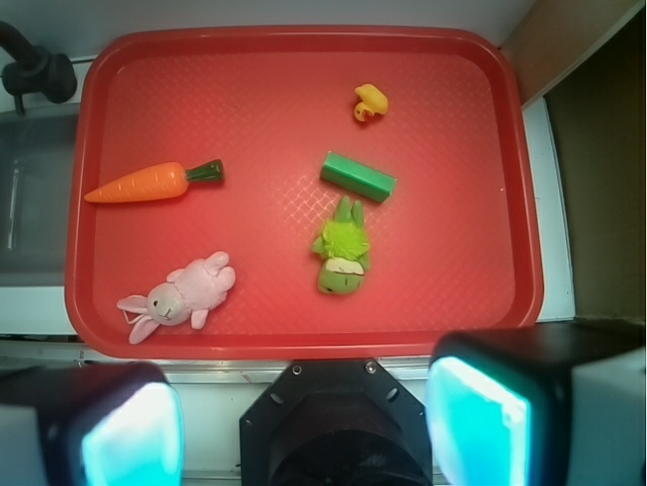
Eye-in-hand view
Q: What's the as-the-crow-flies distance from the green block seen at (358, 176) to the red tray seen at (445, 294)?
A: 126 mm
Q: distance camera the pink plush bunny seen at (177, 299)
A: 256 mm
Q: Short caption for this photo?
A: Small toys on a red tray
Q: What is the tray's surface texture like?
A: It has a fine, raised crisscross pattern.
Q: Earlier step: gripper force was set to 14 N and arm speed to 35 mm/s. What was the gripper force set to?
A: 14 N
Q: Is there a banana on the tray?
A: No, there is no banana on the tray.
